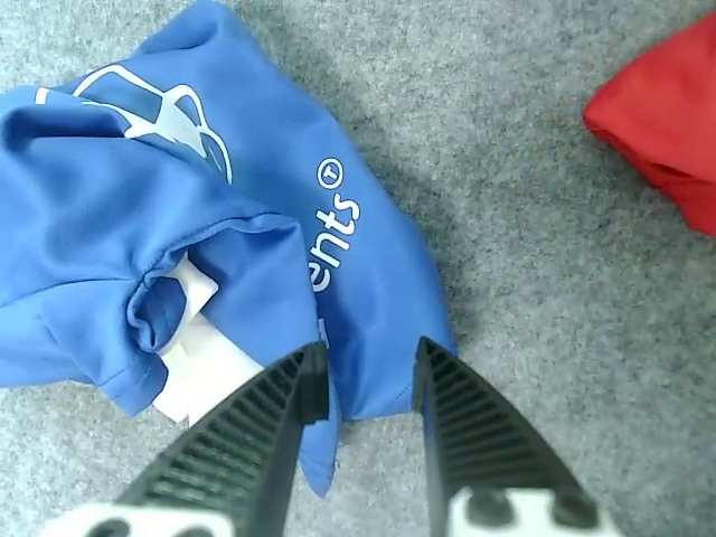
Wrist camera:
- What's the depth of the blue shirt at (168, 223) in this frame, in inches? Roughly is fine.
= 7
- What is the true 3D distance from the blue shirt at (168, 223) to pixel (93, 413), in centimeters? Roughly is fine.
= 15
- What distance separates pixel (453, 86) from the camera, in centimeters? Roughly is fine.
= 23
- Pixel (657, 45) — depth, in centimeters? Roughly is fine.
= 22
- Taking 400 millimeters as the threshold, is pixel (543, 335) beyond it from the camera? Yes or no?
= no
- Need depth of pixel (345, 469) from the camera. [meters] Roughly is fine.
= 0.25
